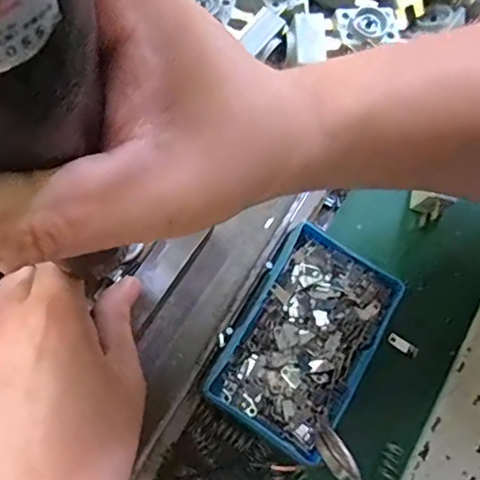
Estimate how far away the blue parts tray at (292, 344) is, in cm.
32.0
